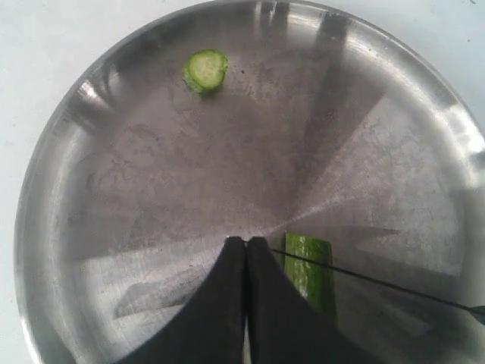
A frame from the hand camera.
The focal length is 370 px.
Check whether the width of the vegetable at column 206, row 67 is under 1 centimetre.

No

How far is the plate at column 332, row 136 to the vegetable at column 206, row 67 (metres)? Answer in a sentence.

The Euclidean distance from the plate at column 332, row 136 to the vegetable at column 206, row 67 measures 0.082 metres.

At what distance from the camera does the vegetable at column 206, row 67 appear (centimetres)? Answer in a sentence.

Looking through the camera, the vegetable at column 206, row 67 is about 20.5 centimetres away.

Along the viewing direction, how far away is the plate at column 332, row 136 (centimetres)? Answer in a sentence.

The camera sees the plate at column 332, row 136 at a depth of 21.7 centimetres.

